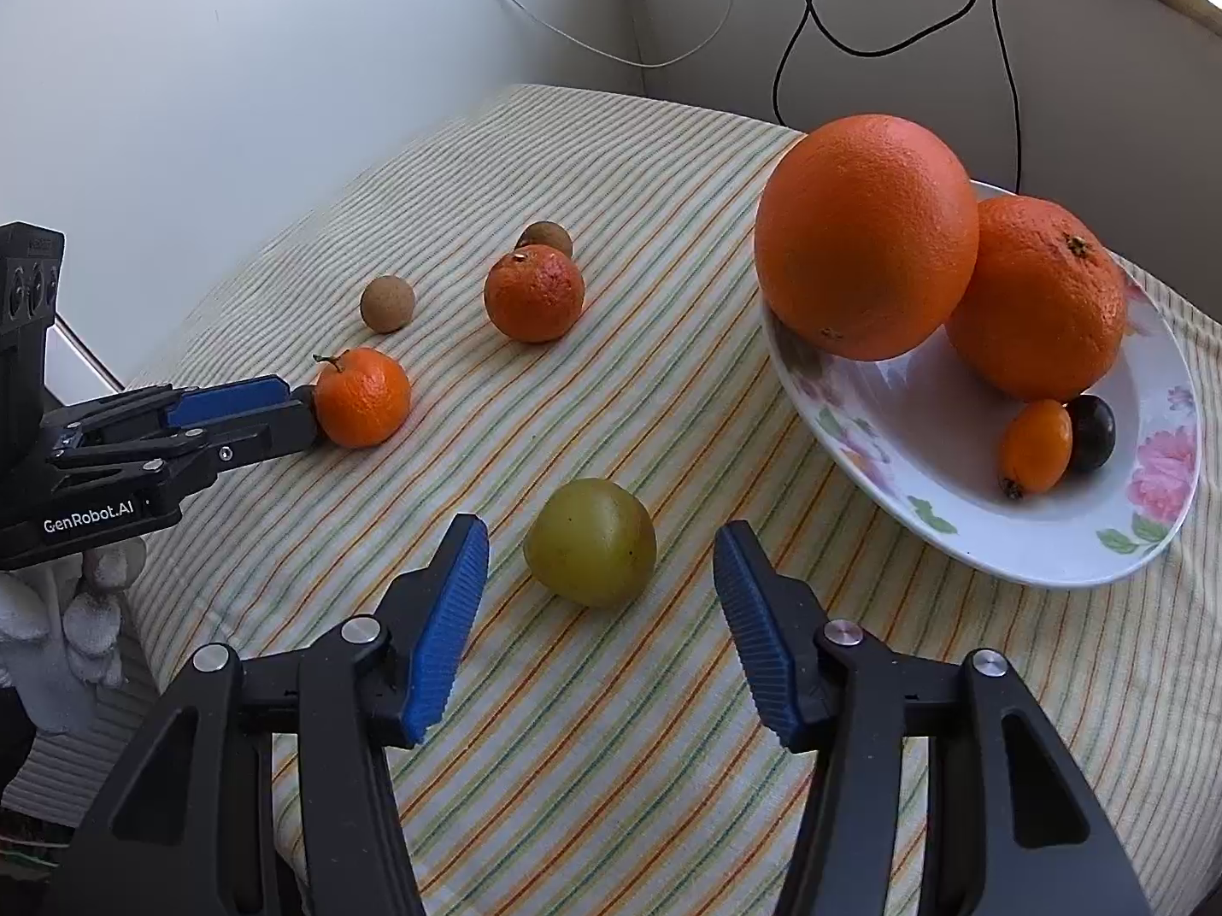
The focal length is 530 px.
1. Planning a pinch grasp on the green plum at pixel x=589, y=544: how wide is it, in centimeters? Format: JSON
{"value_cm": 3.2}
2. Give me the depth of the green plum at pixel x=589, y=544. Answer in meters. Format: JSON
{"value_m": 0.119}
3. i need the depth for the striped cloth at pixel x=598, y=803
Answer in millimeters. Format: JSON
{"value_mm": 101}
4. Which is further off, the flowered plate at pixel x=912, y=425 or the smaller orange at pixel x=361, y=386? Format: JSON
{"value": "smaller orange"}
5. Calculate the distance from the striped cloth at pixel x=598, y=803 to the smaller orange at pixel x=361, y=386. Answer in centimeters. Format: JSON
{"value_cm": 15.1}
